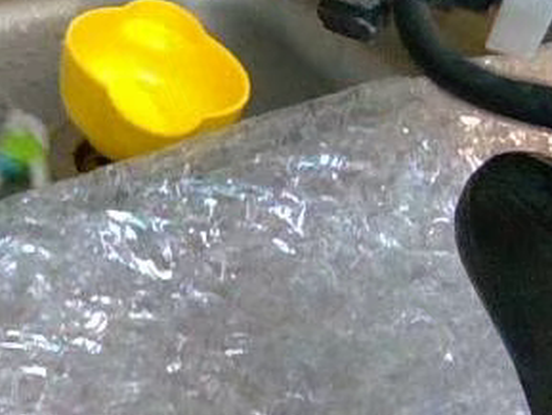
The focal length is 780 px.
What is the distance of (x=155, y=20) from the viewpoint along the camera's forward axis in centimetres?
43.0

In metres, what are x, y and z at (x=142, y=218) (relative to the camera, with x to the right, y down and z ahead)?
(-0.028, 0.002, 0.159)

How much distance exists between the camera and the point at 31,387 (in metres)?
0.13

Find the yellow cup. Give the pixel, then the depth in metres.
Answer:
(148,77), 0.408 metres

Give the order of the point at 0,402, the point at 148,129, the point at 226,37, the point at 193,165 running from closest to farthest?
1. the point at 0,402
2. the point at 193,165
3. the point at 148,129
4. the point at 226,37

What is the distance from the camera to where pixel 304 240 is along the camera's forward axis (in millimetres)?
165

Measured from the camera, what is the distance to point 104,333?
0.14 metres

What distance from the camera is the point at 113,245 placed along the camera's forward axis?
0.15 metres

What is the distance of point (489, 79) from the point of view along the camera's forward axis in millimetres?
103

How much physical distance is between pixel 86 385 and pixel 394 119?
0.340ft

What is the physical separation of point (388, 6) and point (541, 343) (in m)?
0.05

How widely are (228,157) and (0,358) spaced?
7.0 centimetres

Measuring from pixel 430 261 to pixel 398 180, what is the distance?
2.3 centimetres

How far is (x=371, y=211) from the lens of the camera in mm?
174

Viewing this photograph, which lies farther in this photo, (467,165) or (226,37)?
(226,37)

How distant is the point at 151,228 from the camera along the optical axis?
0.16 metres

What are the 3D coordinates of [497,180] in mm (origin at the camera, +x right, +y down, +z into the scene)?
(27, -4, 100)

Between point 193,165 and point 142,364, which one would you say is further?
point 193,165
